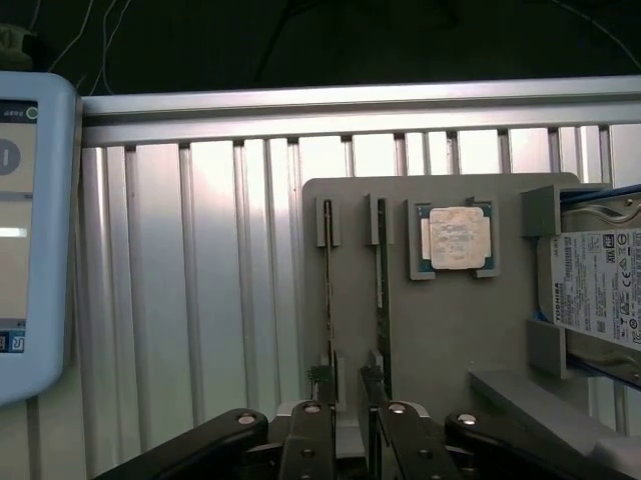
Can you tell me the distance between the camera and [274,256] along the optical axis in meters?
0.290

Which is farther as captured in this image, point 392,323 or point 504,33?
point 504,33

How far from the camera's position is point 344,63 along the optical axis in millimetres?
1140

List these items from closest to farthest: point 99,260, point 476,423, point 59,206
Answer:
point 476,423 → point 59,206 → point 99,260

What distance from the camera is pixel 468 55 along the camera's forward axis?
115.7cm

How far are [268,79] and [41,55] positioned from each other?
26.70 inches

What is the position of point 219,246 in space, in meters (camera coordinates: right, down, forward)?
(-0.073, 0.001, 0.289)

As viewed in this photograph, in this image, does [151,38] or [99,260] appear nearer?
[99,260]

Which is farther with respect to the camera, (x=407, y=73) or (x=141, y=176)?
(x=407, y=73)

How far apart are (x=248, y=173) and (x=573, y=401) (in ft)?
0.963

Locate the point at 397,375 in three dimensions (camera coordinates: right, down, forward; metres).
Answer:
(0.056, 0.094, 0.283)

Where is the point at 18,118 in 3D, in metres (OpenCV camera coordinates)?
(-0.197, -0.083, 0.256)

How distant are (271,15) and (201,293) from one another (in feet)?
3.661

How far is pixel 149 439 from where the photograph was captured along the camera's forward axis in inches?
11.22

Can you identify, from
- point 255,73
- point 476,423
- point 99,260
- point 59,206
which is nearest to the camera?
point 476,423

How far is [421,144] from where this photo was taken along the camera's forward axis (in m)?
0.296

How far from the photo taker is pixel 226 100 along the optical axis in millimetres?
290

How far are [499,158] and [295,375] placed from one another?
0.731 ft

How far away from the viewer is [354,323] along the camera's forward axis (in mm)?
283

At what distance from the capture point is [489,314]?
0.941ft

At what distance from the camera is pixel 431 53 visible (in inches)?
45.32

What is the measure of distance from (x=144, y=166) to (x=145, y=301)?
0.099 metres

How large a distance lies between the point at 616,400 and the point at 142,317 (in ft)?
1.188
